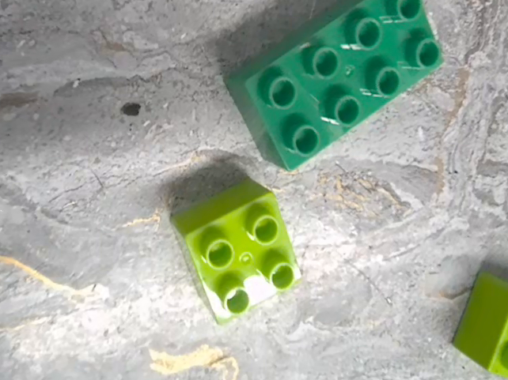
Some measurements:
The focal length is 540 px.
How far from the camera would you say the dark-green rectangular plastic brick at [358, 55] is? Answer: Approx. 0.162 metres.
The dark-green rectangular plastic brick at [358, 55] — how wide is it in reality? Answer: Approx. 0.033 metres.
how long the dark-green rectangular plastic brick at [358, 55] is? Answer: Approx. 0.061 metres.
